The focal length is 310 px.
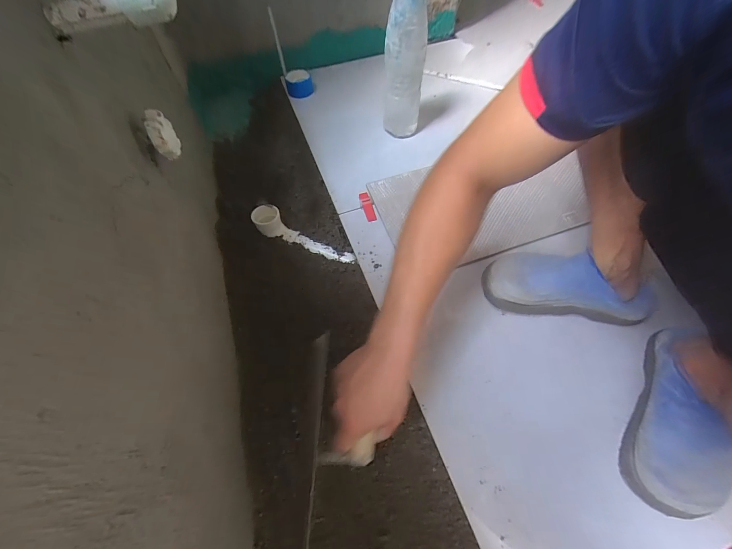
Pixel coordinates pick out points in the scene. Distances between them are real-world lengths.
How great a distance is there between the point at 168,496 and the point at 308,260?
435 mm

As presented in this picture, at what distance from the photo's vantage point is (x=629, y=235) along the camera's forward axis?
443mm

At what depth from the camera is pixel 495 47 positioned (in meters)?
1.097

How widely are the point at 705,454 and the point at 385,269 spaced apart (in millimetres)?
503

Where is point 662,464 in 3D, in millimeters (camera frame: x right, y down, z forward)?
(380, 244, 399)

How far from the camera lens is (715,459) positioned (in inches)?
15.23

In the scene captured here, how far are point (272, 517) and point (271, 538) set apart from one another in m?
0.022

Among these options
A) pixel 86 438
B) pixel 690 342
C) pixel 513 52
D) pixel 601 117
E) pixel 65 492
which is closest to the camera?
pixel 65 492

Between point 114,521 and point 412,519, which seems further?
point 412,519

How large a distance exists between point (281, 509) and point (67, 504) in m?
0.334

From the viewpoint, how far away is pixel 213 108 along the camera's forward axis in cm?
92.8

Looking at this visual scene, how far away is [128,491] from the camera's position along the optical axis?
21.8cm

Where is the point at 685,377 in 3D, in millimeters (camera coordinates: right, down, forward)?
(427, 138, 416)

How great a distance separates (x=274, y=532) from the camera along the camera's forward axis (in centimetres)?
41.8

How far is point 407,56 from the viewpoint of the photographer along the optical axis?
0.651 m

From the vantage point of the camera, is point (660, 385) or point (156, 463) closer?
point (156, 463)

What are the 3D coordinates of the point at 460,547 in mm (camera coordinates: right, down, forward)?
(121, 353, 403)

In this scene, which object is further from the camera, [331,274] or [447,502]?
[331,274]

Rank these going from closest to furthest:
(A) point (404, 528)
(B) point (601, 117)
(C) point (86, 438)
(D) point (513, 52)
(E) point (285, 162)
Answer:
(C) point (86, 438) < (B) point (601, 117) < (A) point (404, 528) < (E) point (285, 162) < (D) point (513, 52)

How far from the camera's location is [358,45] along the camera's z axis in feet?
3.166

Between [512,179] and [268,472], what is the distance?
0.499 m

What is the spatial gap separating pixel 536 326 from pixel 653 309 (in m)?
0.174

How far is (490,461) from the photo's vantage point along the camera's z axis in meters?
0.446
